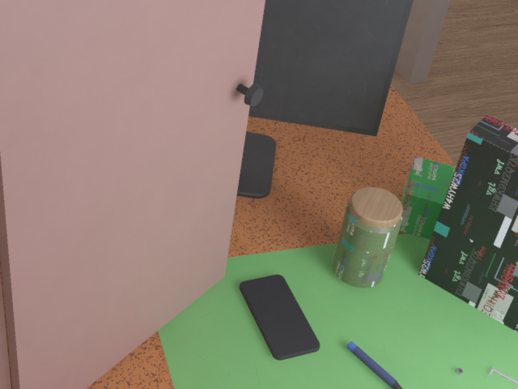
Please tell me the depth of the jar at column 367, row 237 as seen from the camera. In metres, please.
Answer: about 1.27 m
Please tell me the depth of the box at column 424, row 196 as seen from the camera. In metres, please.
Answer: about 1.40 m
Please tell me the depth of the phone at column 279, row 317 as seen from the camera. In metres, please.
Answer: about 1.27 m
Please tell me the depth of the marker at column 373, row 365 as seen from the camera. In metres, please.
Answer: about 1.22 m
